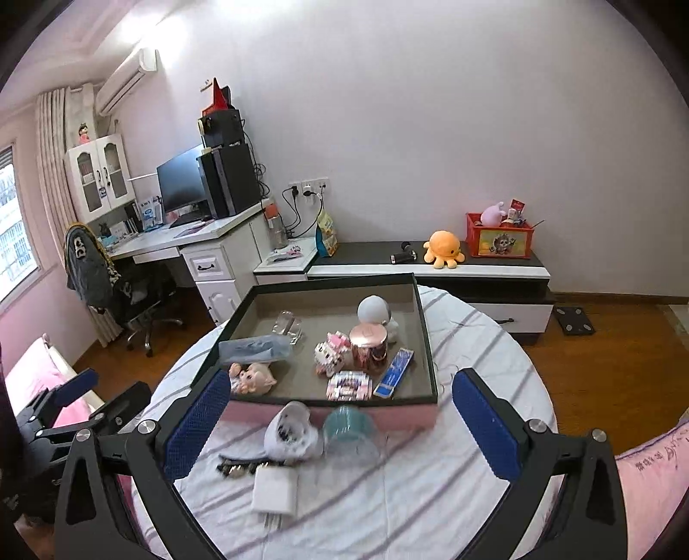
(1) Compute the depth of the shallow pink-sided box near (328, 406) in camera coordinates.
Solution: I'd say 23.8 cm.
(2) Would you say pixel (454, 330) is behind the round tabletop near (452, 495), depth-wise, from the camera's view? True or false?
Solution: True.
(3) What's the depth of the blue slim packet near (395, 372) in this frame?
Solution: Roughly 29.9 cm.
(4) Taking depth into account, what's the distance between the white cup near (290, 430) and the round tabletop near (452, 495)?
Solution: Somewhere around 16.8 cm.
(5) what is distance of the dark hair clip near (237, 465) to the camera
Solution: Around 22.7 cm.
